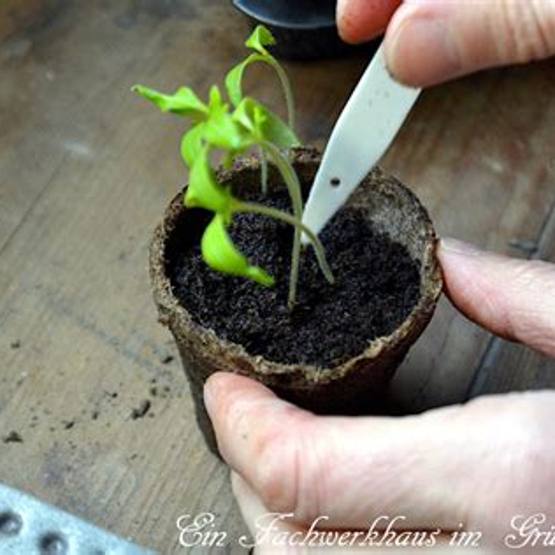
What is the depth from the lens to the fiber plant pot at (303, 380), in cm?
27.1
